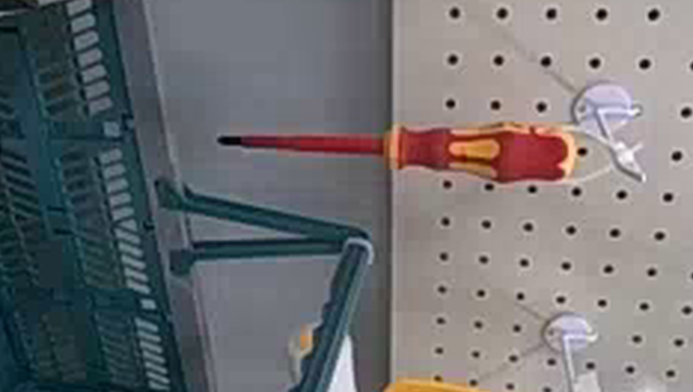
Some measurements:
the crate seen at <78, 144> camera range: 37 cm
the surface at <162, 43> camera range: 50 cm
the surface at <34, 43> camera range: 35 cm
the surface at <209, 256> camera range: 39 cm
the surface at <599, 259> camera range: 46 cm
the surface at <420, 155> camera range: 36 cm
